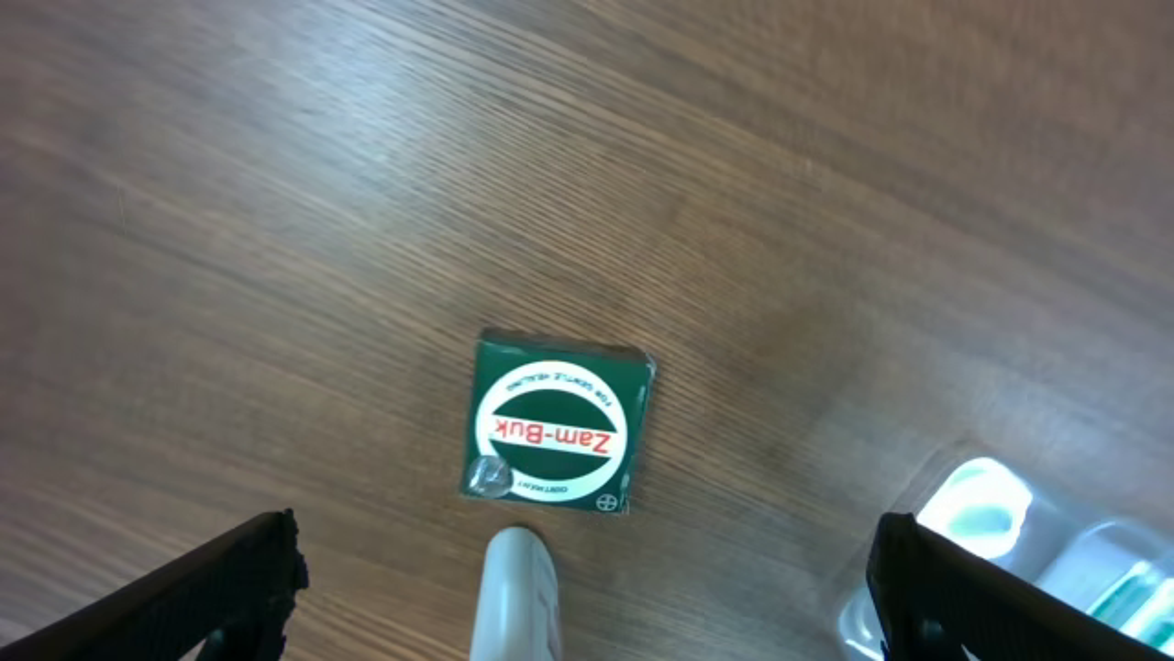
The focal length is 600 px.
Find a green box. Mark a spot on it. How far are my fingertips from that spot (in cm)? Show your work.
Where the fingertips would meet: pixel (581, 542), depth ≈ 9.5 cm
Green box: pixel (560, 388), depth ≈ 22.0 cm
Forward = object depth - fingertip depth = 22.0 - 9.5 = 12.5 cm
Right of the fingertips ≈ -0.9 cm
Down from the fingertips ≈ -1.3 cm
Total distance = sqrt(forward^2 + right^2 + down^2) = sqrt(12.5^2 + (-0.9)^2 + (-1.3)^2) = 12.6 cm
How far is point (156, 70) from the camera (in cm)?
21.8
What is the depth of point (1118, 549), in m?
0.278
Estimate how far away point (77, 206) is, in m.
0.225
